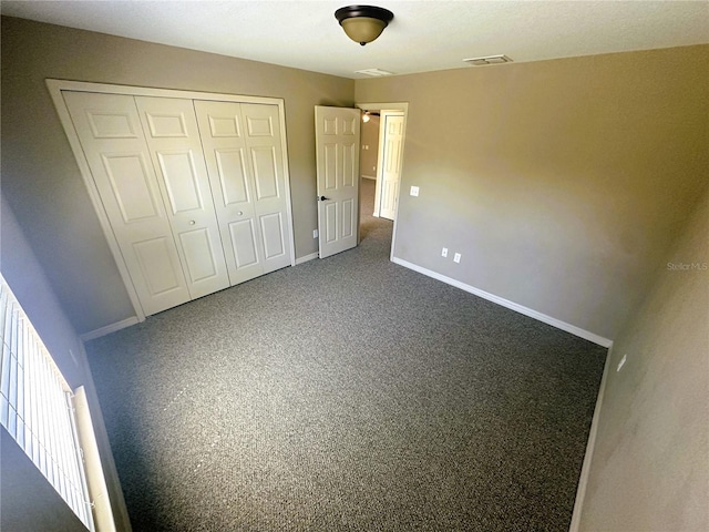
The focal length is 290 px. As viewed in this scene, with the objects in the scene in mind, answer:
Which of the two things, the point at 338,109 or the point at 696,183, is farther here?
the point at 338,109

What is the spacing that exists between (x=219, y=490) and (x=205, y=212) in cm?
241

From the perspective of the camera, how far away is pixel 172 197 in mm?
2707

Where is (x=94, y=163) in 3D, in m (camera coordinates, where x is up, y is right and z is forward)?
(0.80, -2.03, 2.25)

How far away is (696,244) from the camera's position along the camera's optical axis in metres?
1.57

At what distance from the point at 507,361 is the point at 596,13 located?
90.4 inches

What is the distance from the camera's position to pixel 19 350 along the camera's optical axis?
1031 mm

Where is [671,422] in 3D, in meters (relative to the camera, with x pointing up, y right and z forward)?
(-0.53, 1.07, 0.97)

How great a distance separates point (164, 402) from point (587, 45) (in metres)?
3.81

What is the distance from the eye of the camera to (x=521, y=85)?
2549 millimetres

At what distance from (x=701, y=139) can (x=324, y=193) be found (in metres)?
3.34

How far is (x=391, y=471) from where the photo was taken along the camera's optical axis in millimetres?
1642

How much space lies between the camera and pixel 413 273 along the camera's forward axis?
386 cm

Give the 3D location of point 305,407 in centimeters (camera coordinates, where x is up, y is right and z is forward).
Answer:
(-98, -34, 200)

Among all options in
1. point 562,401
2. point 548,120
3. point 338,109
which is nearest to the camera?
point 562,401

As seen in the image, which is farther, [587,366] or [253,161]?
[253,161]

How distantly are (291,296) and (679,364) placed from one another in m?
2.93

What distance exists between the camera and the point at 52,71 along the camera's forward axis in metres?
1.94

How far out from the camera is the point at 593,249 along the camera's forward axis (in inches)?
99.5

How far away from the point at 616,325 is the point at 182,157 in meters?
4.21

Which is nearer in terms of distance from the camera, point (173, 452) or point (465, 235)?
point (173, 452)

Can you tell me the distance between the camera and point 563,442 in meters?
1.81

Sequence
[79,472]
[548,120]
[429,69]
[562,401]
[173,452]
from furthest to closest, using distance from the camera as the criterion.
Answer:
[429,69]
[548,120]
[562,401]
[173,452]
[79,472]
